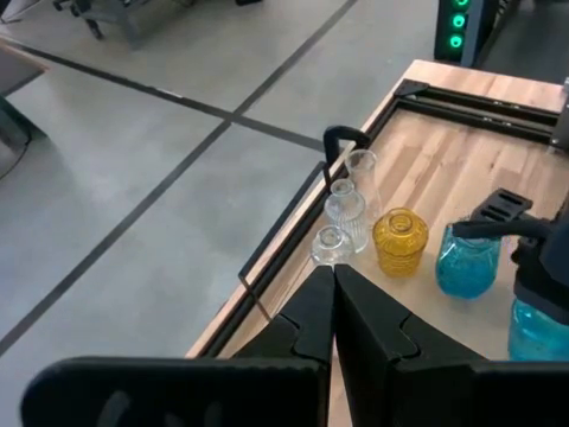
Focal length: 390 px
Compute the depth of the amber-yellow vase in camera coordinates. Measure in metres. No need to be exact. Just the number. 0.49
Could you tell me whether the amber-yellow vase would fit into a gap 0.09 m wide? yes
